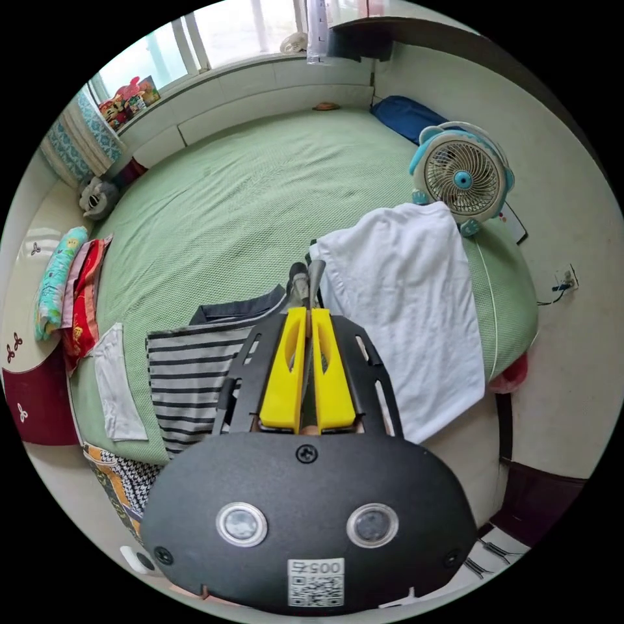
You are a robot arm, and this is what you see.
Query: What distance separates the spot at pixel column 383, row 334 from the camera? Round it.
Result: 26 cm, roughly.
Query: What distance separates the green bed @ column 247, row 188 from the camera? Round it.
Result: 55 cm, roughly.
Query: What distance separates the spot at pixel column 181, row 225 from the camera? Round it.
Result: 52 cm, roughly.
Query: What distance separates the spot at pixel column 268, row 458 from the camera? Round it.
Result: 4 cm, roughly.
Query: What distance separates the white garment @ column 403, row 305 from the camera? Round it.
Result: 27 cm, roughly.
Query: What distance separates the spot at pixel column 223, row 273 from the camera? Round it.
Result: 45 cm, roughly.
